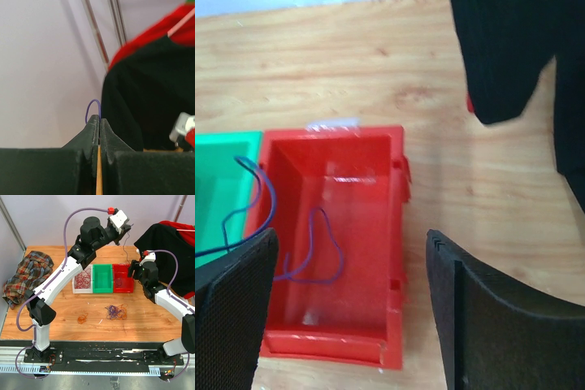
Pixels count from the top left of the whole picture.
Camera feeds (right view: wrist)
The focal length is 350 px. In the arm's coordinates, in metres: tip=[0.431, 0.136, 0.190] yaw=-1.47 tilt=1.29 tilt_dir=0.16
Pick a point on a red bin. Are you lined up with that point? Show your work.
Red bin: pixel (313, 243)
Where the gripper would land, going straight down: (384, 279)
Offset right in the picture ≈ -0.078 m
Offset up in the picture ≈ 0.049 m
Picture right, in the arm's axes = (cos(yaw), sin(yaw)) = (cos(-1.47), sin(-1.47)) = (0.101, -0.995)
Picture up, in the arm's axes = (-sin(yaw), cos(yaw)) = (0.995, 0.101)
Move = offset right · picture right + offset up · picture up = -0.078 · (0.101, -0.995) + 0.049 · (0.995, 0.101) = (0.041, 0.083) m
Goal = tip + move = (0.431, 0.136) + (0.041, 0.083) = (0.472, 0.219) m
Length of the move = √(0.041² + 0.083²) = 0.093 m
Lined up (within 0.02 m)? 0.093 ≥ 0.02, so no
